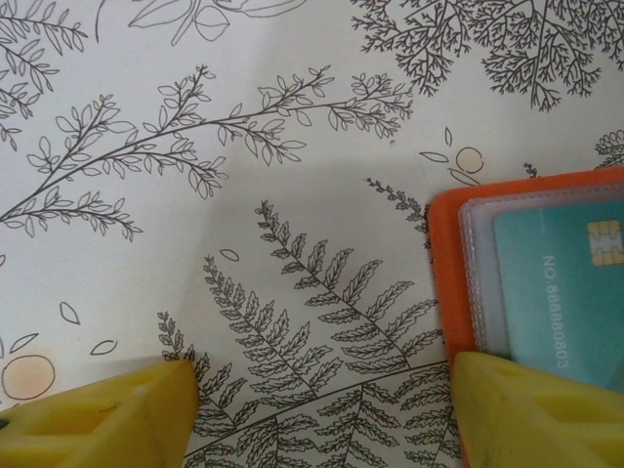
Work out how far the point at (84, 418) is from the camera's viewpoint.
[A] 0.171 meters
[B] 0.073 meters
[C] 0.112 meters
B

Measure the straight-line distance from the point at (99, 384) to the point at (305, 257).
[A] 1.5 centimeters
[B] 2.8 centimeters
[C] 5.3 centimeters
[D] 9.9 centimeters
C

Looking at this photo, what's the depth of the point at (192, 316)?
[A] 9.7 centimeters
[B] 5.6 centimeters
A

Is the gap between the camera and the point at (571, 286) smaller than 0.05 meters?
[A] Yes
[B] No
B

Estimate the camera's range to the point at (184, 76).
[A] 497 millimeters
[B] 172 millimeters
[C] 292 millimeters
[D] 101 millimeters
D

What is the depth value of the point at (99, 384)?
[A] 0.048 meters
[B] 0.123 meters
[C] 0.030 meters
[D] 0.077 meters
D

